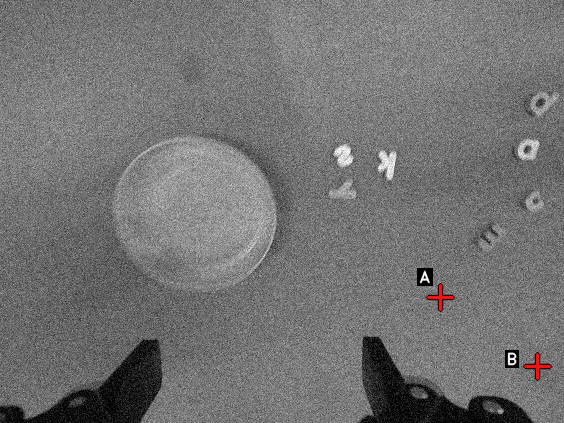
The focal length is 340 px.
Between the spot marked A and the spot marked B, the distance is 8.6 inches.
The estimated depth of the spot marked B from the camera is 21.3 inches.
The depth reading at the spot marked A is 19.5 inches.
